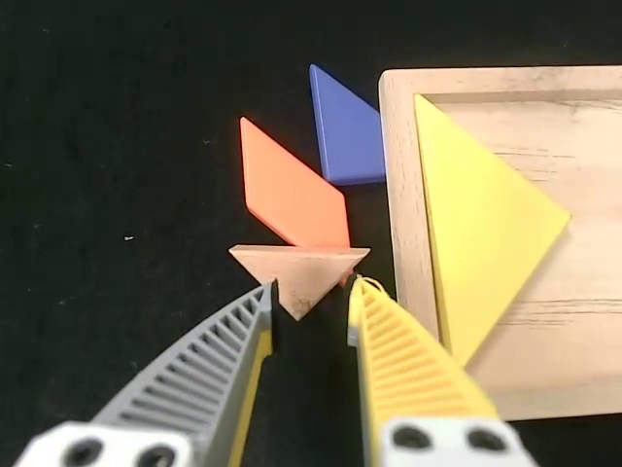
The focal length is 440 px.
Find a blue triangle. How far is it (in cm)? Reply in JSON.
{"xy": [346, 121], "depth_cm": 16.6}
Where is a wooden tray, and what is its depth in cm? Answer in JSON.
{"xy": [549, 362], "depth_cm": 14.9}
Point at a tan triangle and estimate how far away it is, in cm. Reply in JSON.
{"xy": [307, 272], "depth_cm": 14.6}
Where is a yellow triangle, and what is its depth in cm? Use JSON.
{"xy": [493, 224], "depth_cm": 15.1}
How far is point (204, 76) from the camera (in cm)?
17.7
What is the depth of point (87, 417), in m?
0.15
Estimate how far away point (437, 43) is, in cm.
17.9
